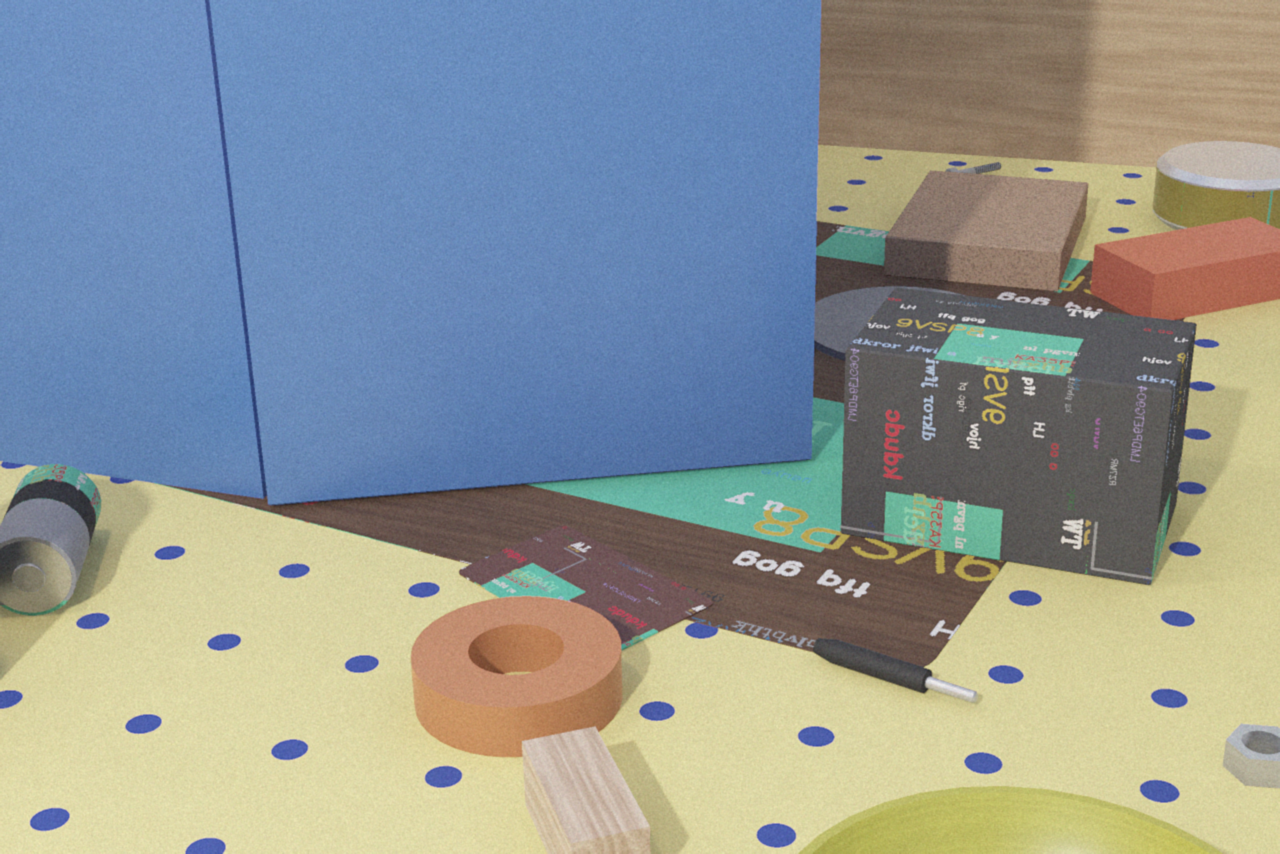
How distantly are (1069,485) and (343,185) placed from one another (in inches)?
11.53

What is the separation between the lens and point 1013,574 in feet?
2.272

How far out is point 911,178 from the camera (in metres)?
1.145

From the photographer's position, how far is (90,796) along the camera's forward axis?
0.577 metres

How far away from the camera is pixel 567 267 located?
2.386ft

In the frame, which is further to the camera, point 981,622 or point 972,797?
point 981,622

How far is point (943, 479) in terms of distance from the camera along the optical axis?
696mm

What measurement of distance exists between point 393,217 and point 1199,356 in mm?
401

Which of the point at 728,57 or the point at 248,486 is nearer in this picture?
the point at 728,57

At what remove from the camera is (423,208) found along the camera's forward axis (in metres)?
0.709

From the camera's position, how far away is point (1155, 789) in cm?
56.9

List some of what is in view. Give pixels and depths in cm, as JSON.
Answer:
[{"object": "block", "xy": [1190, 269], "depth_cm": 91.3}, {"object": "can", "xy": [1217, 184], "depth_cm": 101.6}]

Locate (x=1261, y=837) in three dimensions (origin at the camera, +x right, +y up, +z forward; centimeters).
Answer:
(18.4, -12.1, 54.7)

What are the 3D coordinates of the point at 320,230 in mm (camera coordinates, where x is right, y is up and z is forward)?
(-122, 75, 706)

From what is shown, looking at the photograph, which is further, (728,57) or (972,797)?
(728,57)

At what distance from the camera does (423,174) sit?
27.68 inches

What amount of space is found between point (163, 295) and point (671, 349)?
0.668ft

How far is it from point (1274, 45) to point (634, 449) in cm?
71.2
